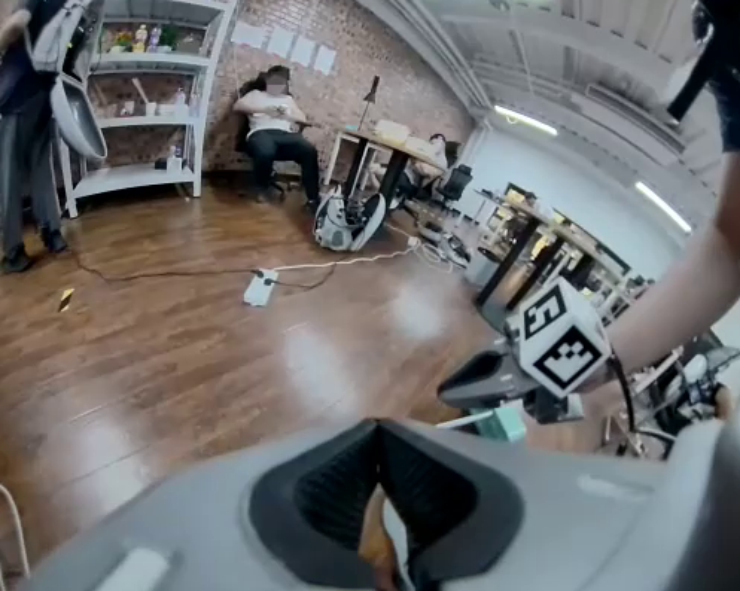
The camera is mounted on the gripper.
The camera sees the teal block at (509, 425) at a depth of 0.50 m.
A string stretched from pixel (504, 127) to the teal block at (509, 425) would measure 5.80 m.
The depth of pixel (173, 207) exceeds that of pixel (441, 349) by 0.15 m.
Judging by eye, pixel (509, 157) is 4.14 m from the camera.
Pixel (170, 444) sits 0.35 m from the camera.
